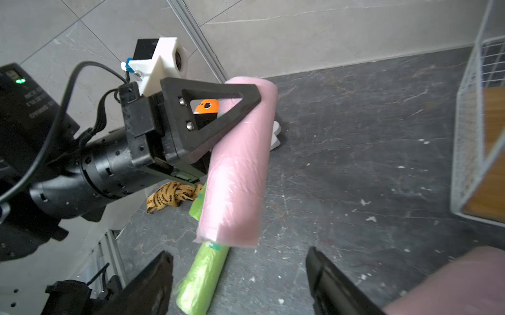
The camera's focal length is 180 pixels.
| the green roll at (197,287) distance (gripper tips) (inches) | 9.9 |
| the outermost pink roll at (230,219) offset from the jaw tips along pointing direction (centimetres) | 3.0 |
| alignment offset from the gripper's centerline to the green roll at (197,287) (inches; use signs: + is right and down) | [-3.0, 8.5] |
